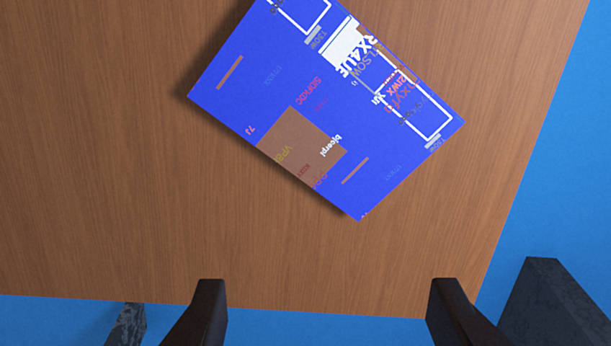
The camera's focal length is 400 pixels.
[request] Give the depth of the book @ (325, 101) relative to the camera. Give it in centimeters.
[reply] Its depth is about 34.8 cm.
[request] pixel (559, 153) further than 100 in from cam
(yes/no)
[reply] no
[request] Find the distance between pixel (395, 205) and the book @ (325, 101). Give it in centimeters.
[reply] 13.9 cm or so.
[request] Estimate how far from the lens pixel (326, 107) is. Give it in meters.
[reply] Approximately 0.351 m.
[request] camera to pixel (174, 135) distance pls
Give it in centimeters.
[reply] About 37.8 cm.
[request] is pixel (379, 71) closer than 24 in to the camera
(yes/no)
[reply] yes
